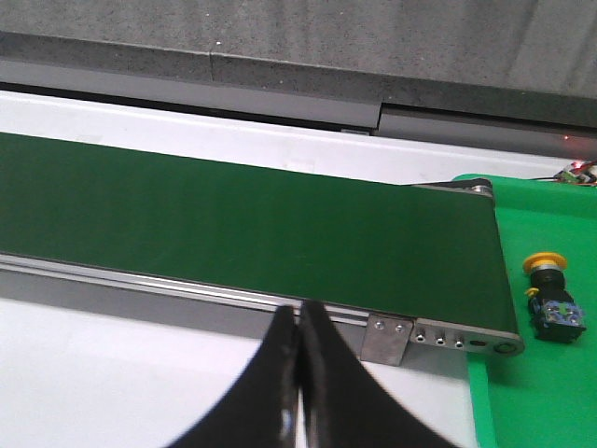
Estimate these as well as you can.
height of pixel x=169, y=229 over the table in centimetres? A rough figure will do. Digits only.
7
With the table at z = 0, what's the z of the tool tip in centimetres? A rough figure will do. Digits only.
26
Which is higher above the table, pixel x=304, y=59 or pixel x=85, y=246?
pixel x=304, y=59
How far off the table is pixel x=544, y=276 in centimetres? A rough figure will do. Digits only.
3
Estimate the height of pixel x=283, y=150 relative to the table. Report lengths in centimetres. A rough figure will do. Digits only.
0
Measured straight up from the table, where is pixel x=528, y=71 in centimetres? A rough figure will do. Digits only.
10
